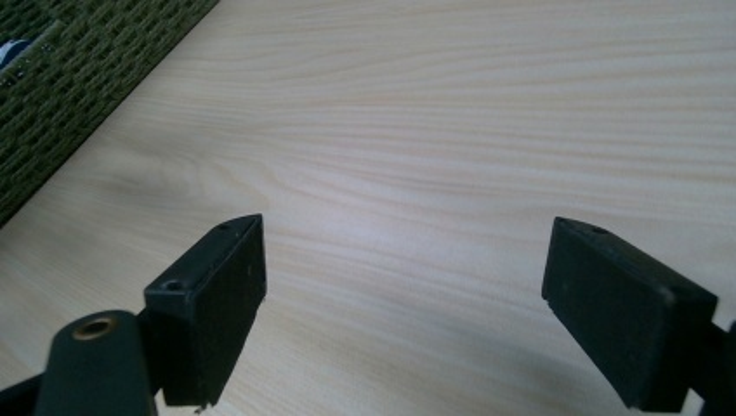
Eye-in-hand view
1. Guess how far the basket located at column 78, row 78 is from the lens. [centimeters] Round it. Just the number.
33
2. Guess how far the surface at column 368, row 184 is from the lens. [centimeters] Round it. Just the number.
20
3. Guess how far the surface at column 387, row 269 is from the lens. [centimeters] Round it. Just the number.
17
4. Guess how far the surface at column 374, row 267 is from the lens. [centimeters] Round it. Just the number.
17
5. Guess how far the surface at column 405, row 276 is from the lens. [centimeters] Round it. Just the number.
16
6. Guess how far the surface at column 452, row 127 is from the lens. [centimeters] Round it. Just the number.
20
